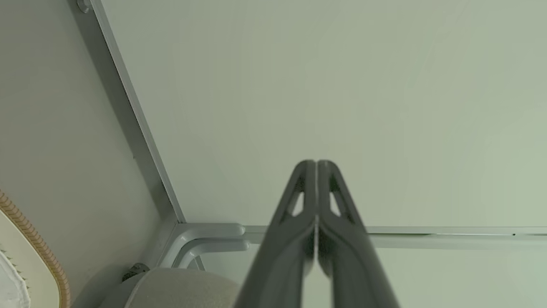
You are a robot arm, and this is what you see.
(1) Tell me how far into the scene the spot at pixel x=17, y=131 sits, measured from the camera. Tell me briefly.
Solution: 603 millimeters or so.
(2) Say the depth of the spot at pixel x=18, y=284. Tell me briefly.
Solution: About 473 millimeters.
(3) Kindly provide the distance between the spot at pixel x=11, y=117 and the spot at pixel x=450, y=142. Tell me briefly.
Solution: Estimated: 785 millimeters.
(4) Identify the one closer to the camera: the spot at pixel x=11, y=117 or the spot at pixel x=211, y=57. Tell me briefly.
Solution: the spot at pixel x=11, y=117
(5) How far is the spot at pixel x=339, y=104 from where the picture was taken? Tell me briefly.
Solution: Approximately 707 millimeters.
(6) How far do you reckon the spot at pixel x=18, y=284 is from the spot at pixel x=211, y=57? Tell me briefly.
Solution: It comes to 491 millimeters.
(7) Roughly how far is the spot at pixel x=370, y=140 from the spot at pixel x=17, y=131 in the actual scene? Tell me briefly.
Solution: Straight line: 639 millimeters.
